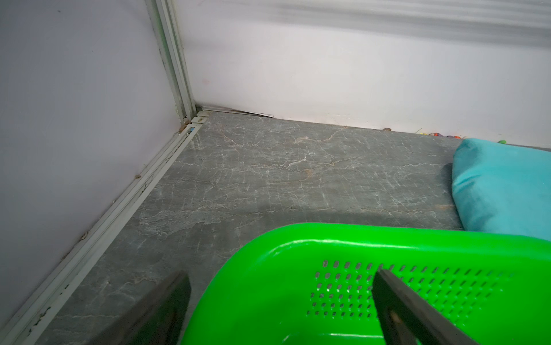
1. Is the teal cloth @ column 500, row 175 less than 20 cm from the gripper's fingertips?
no
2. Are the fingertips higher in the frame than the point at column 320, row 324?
yes
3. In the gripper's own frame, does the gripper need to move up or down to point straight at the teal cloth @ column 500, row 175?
down
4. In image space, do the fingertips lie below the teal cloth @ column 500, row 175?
yes
